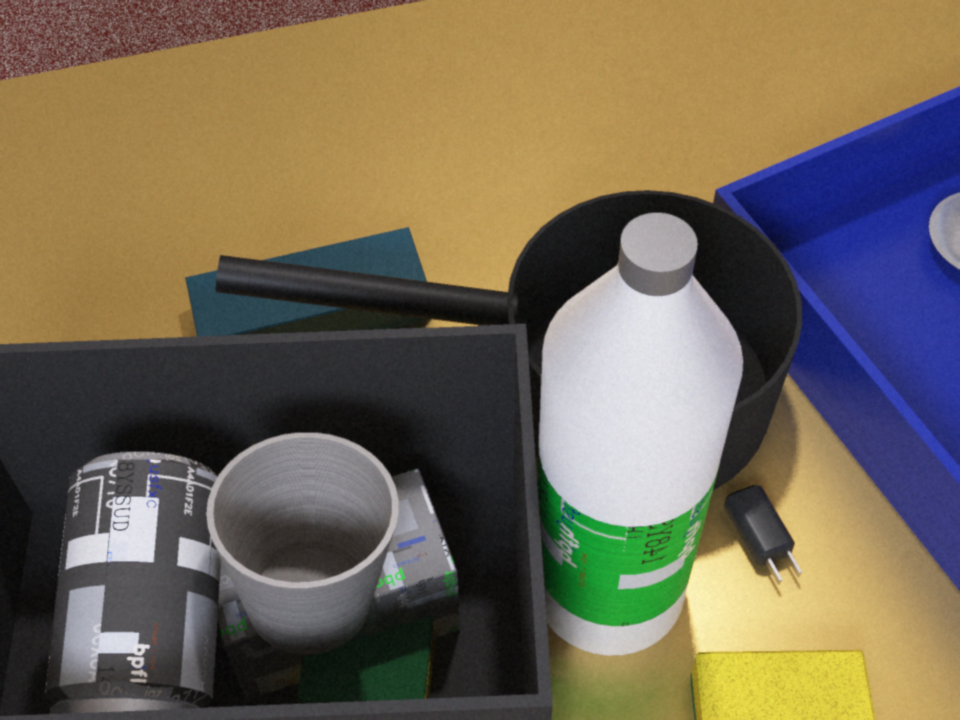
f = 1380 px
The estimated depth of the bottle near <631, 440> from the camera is 583 millimetres.
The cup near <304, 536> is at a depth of 712 millimetres.
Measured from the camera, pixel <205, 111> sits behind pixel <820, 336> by 197 millimetres.
